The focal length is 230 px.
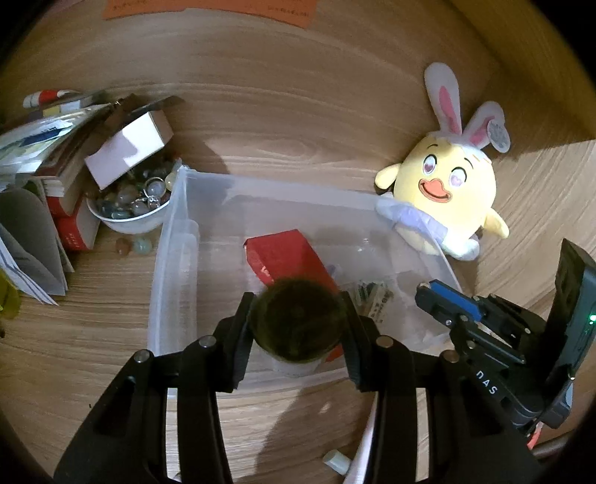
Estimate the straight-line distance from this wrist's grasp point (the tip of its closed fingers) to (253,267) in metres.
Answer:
0.07

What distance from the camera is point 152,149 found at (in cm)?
14.5

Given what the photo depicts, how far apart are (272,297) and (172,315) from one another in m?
0.07

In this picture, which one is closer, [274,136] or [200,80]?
[200,80]

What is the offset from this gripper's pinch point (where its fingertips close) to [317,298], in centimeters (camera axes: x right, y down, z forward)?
(0.9, -1.0, -3.4)

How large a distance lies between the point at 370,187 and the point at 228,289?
0.934ft

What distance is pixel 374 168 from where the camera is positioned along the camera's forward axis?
337mm

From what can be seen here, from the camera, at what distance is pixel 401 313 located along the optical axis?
9.35 inches

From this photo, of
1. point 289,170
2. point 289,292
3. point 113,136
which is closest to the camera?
point 289,292

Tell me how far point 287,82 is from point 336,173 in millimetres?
159

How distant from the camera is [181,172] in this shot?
16.1cm

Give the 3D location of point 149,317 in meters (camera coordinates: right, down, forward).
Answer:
(-0.073, 0.038, 0.092)

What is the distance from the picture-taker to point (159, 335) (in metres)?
0.09

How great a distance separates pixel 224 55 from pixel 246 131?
0.10m

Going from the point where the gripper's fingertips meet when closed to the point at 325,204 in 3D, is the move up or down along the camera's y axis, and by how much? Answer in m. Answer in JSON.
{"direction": "up", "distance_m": 0.071}

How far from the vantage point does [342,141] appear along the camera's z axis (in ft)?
0.93

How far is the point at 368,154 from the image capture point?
0.31 metres

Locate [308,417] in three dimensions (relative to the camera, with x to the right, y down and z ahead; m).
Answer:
(0.009, 0.142, 0.144)

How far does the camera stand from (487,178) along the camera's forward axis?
0.721 ft

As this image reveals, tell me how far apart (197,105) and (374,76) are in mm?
205

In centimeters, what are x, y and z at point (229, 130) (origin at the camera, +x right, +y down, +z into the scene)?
(-7.6, -12.3, 22.6)

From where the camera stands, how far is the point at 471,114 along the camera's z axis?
0.26 m

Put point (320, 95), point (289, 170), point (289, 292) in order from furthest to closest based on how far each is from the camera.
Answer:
point (289, 170)
point (320, 95)
point (289, 292)

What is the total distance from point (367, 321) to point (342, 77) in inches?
9.86

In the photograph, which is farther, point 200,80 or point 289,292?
point 200,80

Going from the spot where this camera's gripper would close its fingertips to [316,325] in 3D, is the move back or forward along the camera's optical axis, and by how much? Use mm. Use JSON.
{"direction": "back", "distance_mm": 41}
